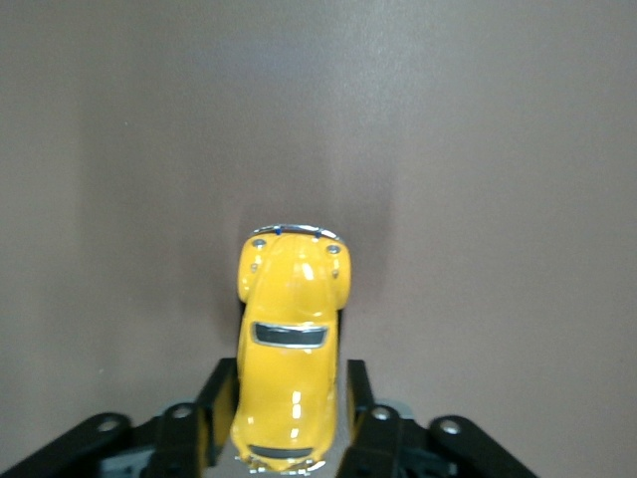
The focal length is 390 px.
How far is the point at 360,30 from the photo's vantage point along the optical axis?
0.557 feet

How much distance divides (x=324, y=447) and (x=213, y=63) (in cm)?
16.7

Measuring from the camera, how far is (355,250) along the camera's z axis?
0.586 ft

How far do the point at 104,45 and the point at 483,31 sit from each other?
0.167 m

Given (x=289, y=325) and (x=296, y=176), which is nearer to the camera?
(x=289, y=325)

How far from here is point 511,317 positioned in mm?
186

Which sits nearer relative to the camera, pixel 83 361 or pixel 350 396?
pixel 350 396

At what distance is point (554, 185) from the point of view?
0.595ft

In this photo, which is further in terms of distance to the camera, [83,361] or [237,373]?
[83,361]

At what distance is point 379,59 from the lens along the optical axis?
17.1cm

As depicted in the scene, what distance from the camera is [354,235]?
0.584ft

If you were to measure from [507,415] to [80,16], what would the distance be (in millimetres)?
269

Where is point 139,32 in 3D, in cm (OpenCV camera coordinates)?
(-7.8, -9.0, 16.4)

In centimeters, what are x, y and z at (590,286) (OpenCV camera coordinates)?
(13.2, 2.2, 18.7)

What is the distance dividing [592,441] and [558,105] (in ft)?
0.553

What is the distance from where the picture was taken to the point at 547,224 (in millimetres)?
183

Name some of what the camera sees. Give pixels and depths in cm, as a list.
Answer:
- yellow beetle car (289, 349): 14.4 cm

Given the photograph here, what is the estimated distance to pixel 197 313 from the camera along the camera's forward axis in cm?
17.7
